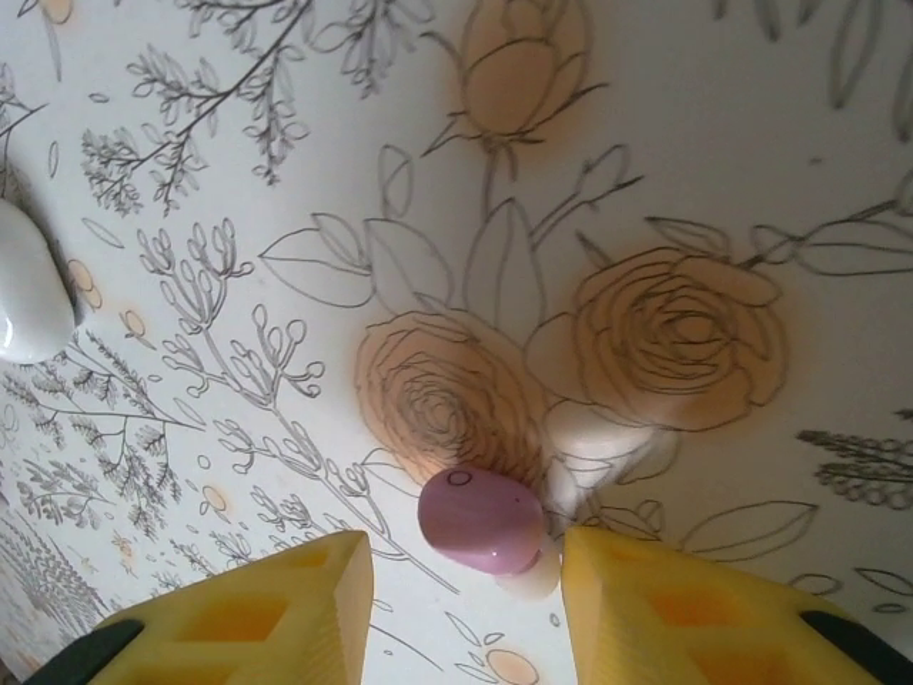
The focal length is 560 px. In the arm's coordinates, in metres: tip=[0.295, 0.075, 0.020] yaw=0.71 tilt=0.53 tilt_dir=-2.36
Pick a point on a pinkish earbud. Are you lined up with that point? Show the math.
Pinkish earbud: at (481, 520)
Going straight down, the gripper lands at: (467, 554)
Gap right in the image: about 0.002 m
Gap up in the image: about 0.007 m
Image right, in the arm's axes = (cos(yaw), sin(yaw)) = (cos(0.71), sin(0.71)) = (0.758, 0.652)
Image up, in the arm's axes = (-sin(yaw), cos(yaw)) = (-0.652, 0.758)
Move = gap right * image right + gap up * image up = 0.002 * (0.758, 0.652) + 0.007 * (-0.652, 0.758) = (-0.003, 0.007) m
New position = tip + move = (0.295, 0.075) + (-0.003, 0.007) = (0.292, 0.082) m
Distance to move = sqrt((-0.003)^2 + 0.007^2) = 0.008 m
Lined up (within 0.02 m)? 0.008 < 0.02, so yes
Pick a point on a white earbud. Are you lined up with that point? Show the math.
White earbud: at (26, 300)
Going straight down, the gripper lands at: (467, 554)
Gap right in the image: about -0.121 m
Gap up in the image: about 0.023 m
Image right, in the arm's axes = (cos(yaw), sin(yaw)) = (cos(0.71), sin(0.71)) = (0.758, 0.652)
Image up, in the arm's axes = (-sin(yaw), cos(yaw)) = (-0.652, 0.758)
Move = gap right * image right + gap up * image up = -0.121 * (0.758, 0.652) + 0.023 * (-0.652, 0.758) = (-0.107, -0.061) m
New position = tip + move = (0.295, 0.075) + (-0.107, -0.061) = (0.188, 0.014) m
Distance to move = sqrt((-0.107)^2 + (-0.061)^2) = 0.123 m
Lined up (within 0.02 m)? 0.123 >= 0.02, so no
